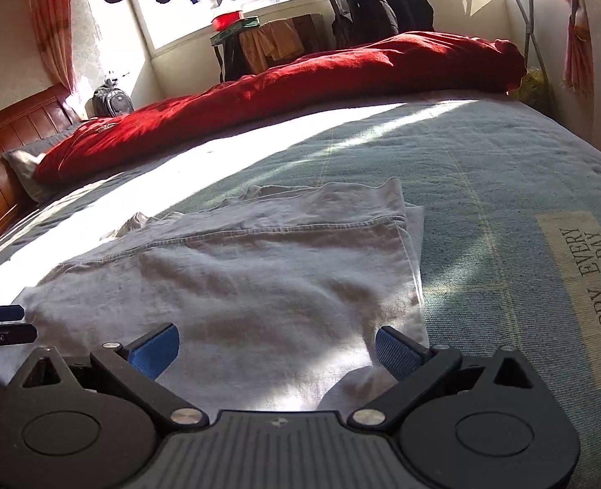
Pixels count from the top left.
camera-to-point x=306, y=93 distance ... 27.2 inches
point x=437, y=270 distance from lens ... 7.9 inches
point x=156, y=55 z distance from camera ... 86.2 inches
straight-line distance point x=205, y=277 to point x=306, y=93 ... 24.2 inches
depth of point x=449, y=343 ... 6.0 inches
